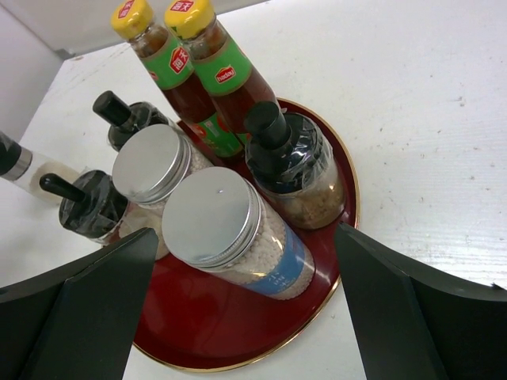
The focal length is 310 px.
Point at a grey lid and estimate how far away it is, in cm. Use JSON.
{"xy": [211, 211], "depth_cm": 16.9}
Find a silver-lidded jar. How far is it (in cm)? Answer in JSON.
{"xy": [220, 229], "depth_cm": 16.3}
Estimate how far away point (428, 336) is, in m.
0.068
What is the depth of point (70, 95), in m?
0.631
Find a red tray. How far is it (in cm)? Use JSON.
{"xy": [203, 324], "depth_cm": 30.3}
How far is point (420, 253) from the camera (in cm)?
25.8
